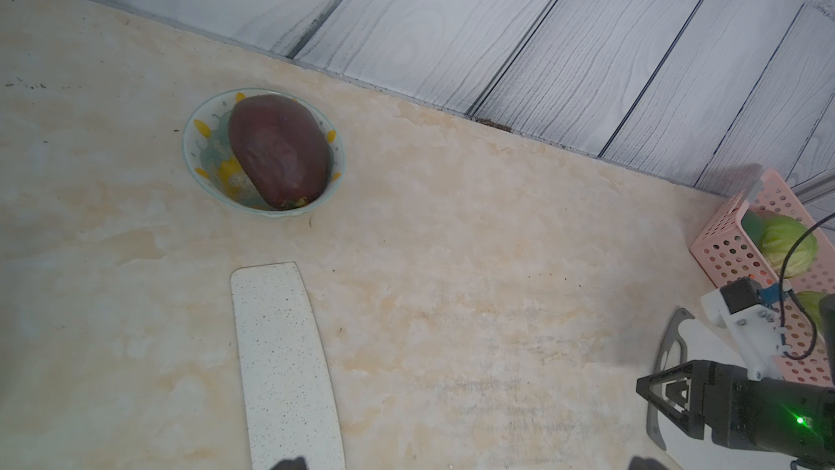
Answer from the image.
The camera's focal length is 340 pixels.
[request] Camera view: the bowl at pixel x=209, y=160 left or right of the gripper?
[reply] The bowl? left.
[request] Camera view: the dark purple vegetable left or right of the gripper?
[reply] The dark purple vegetable? left.
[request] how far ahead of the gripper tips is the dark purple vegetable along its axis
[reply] 221 mm along the approach axis.
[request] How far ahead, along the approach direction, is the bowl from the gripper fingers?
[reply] I'd say 229 mm.
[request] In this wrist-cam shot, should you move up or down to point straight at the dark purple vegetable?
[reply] In the picture, up.
